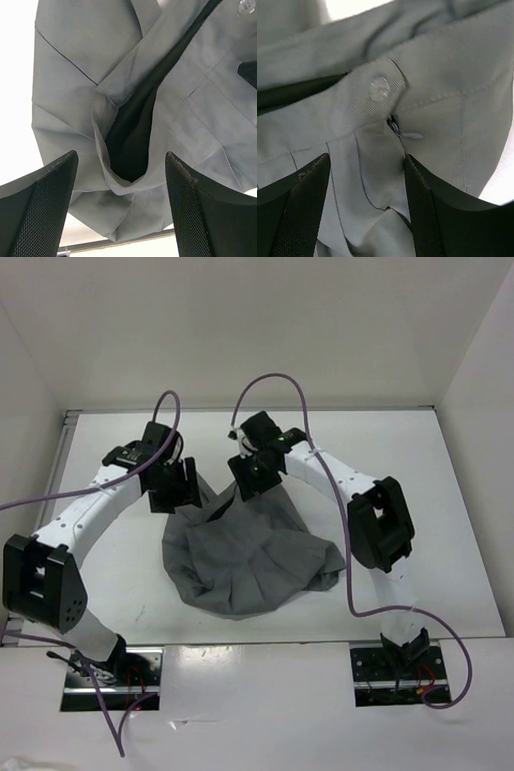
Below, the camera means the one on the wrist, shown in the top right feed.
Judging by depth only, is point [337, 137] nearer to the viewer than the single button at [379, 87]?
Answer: no
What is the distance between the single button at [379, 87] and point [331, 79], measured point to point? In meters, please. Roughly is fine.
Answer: 0.05 m
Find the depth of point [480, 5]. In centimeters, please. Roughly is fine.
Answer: 14 cm
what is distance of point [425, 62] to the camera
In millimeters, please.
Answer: 141 mm
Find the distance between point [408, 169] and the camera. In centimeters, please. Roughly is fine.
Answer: 13 cm
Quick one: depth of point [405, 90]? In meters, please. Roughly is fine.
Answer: 0.15 m
